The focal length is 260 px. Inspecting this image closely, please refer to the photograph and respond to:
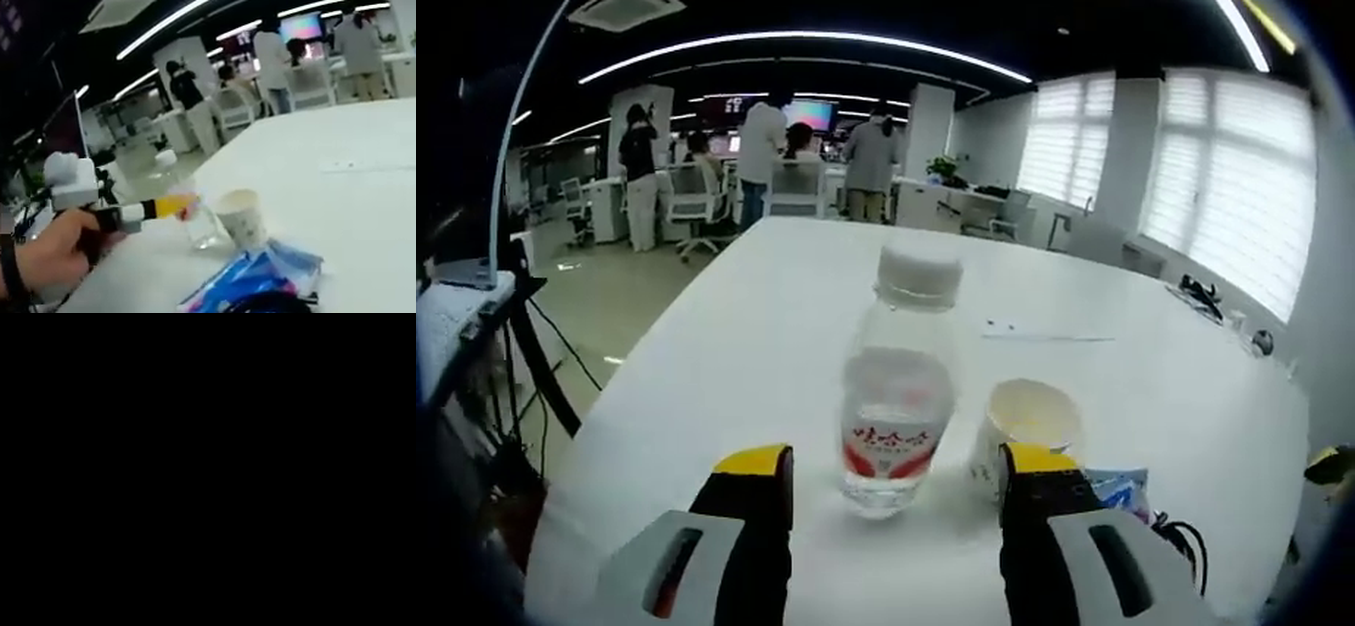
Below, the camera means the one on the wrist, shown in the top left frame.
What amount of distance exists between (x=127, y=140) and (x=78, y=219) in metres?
5.021

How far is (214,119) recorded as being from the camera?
150.96 inches

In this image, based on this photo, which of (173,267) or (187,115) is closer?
(173,267)

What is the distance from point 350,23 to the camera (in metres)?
2.183

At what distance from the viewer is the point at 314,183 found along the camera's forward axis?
488mm

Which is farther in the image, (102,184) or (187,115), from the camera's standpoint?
(187,115)

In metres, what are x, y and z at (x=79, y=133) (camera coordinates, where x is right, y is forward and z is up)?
(-0.321, 0.585, 0.067)

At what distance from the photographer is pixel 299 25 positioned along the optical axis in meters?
2.968

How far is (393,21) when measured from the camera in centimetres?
401.2

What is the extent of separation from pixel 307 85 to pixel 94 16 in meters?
2.685

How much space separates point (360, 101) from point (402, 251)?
289.6cm

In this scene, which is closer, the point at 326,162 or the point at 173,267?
the point at 173,267

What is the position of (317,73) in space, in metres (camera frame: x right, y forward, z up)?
(1.087, 2.433, 0.905)

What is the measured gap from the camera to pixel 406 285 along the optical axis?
7.61 inches

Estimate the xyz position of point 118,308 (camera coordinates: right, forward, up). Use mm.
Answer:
(-169, 374, -252)

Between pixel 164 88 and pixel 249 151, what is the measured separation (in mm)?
4789

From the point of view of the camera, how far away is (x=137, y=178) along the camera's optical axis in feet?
13.594

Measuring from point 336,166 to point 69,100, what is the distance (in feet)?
2.203

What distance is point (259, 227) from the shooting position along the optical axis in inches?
14.28

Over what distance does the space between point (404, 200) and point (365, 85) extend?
2.715 meters

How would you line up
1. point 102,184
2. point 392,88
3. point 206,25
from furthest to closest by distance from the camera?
point 206,25, point 392,88, point 102,184

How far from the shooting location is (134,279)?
439 millimetres

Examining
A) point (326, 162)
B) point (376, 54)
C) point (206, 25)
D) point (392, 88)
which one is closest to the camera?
point (326, 162)
